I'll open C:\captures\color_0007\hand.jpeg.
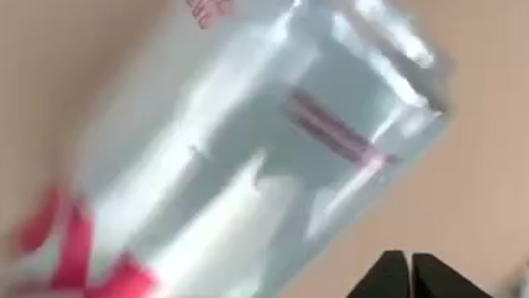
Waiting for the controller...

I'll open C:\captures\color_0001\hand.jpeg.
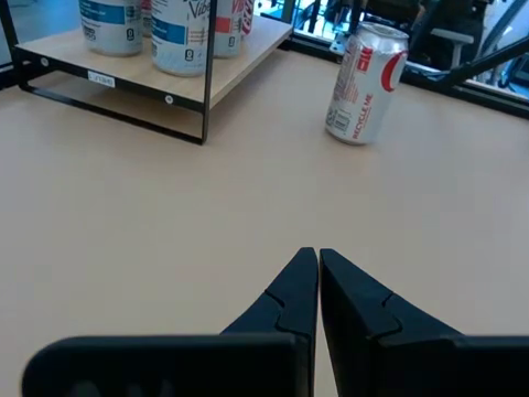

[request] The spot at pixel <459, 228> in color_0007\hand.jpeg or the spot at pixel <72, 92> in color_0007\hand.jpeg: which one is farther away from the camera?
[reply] The spot at pixel <459, 228> in color_0007\hand.jpeg.
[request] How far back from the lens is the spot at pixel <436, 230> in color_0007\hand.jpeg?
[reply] 282 millimetres.
